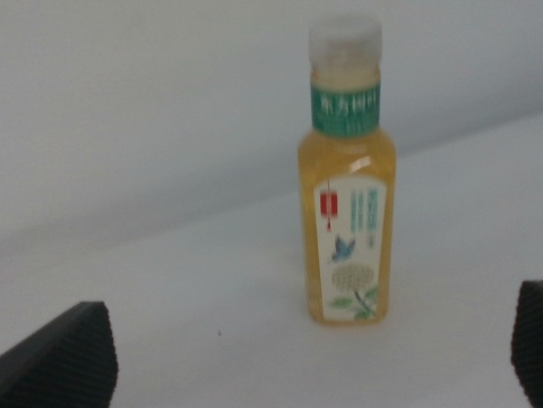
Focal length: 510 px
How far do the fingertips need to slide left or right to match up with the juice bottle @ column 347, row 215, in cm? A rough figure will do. right by 3 cm
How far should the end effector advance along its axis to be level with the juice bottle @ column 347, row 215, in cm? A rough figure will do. approx. 19 cm
